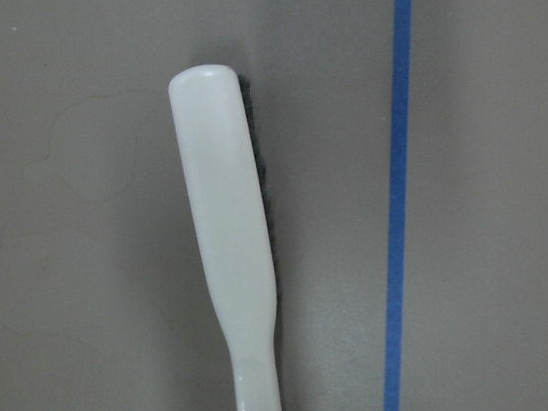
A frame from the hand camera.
Q1. So how far away from us is point <514, 251> in this picture in inches? Round it. Return JSON.
A1. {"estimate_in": 11}

Q2. i need the depth for point <457, 113>
I need it in inches. Round it. Return JSON.
A2. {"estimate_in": 11}

Q3. Taking 20 inches as the threshold, is point <238, 261> beyond it from the camera? Return JSON.
A3. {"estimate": false}

Q4. What's the depth to point <21, 290> in inches? Round it. Return JSON.
A4. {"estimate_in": 13}

Q5. How far back from the lens is point <537, 282> in inches? Round it. Return JSON.
A5. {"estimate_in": 11}

